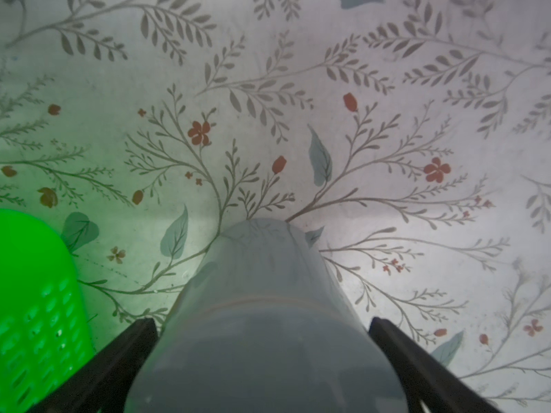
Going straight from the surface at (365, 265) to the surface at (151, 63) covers 0.167m.
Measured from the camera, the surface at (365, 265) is 0.152m away.
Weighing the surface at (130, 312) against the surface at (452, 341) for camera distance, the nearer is the surface at (130, 312).
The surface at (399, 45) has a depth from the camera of 0.128m.
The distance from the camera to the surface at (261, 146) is 0.132m.
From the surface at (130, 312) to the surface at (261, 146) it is 0.131m.
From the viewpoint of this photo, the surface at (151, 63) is 0.119m away.
